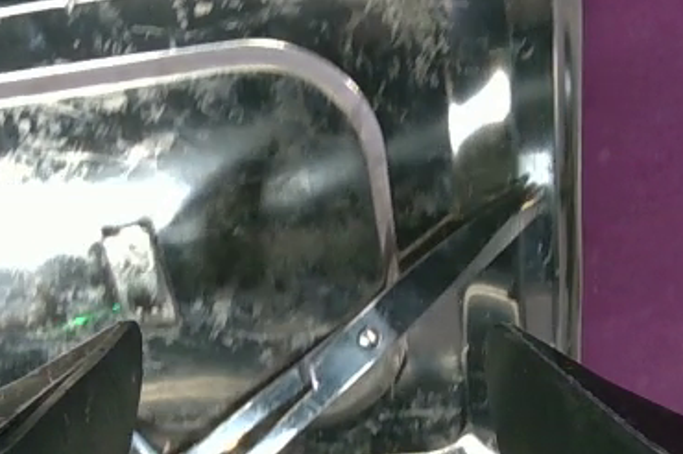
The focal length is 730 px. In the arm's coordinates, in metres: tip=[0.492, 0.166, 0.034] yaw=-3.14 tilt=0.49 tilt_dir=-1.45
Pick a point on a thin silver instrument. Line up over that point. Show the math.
Thin silver instrument: pixel (351, 349)
Going straight down, the gripper lands at: (317, 308)
Offset right in the image ≈ 0.008 m
Offset up in the image ≈ -0.010 m
Image right, in the arm's axes = (cos(yaw), sin(yaw)) = (cos(-3.14), sin(-3.14)) = (-1.000, -0.002)
Image up, in the arm's axes = (-sin(yaw), cos(yaw)) = (0.002, -1.000)
Move = offset right × image right + offset up × image up = 0.008 × (-1.000, -0.002) + (-0.010) × (0.002, -1.000) = (-0.008, 0.010) m
New position = tip + move = (0.492, 0.166) + (-0.008, 0.010) = (0.484, 0.176) m
Distance to move = √((-0.008)² + 0.010²) = 0.013 m
Lined up already (within 0.02 m)? 0.013 < 0.02, so yes
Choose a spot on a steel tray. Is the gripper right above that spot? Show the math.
Steel tray: pixel (170, 87)
Going straight down, the gripper lands at: (317, 308)
Offset right in the image ≈ -0.029 m
Offset up in the image ≈ 0.049 m
Image right, in the arm's axes = (cos(yaw), sin(yaw)) = (cos(-3.14), sin(-3.14)) = (-1.000, -0.002)
Image up, in the arm's axes = (-sin(yaw), cos(yaw)) = (0.002, -1.000)
Move = offset right × image right + offset up × image up = -0.029 × (-1.000, -0.002) + 0.049 × (0.002, -1.000) = (0.029, -0.049) m
New position = tip + move = (0.492, 0.166) + (0.029, -0.049) = (0.521, 0.117) m
Distance to move = √(0.029² + (-0.049)²) = 0.057 m
Lined up (within 0.02 m)? 0.057 ≥ 0.02, so no
